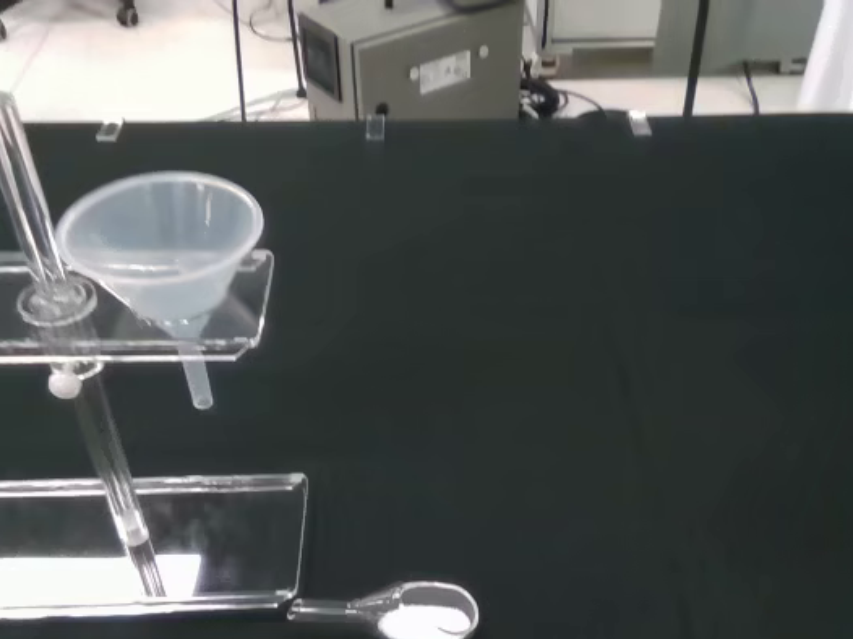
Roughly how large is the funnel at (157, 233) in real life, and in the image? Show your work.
Physical span ≈ 7.9 cm
Edges: (91, 193), (231, 277)
Apparent span = sqrt((231 - 91)^2 + (277 - 193)^2) = 163 px
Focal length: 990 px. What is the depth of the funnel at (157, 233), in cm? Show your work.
Distance from the camera = focal length * physical span / apparent span = 990 * 7.9 / 163 = 48.0 cm
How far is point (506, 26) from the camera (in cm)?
188.1
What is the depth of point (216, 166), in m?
0.938
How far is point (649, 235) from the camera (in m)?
0.867
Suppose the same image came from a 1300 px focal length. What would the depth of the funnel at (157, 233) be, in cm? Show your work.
Distance from the camera = focal length * physical span / apparent span = 1300 * 7.9 / 163 = 63.0 cm
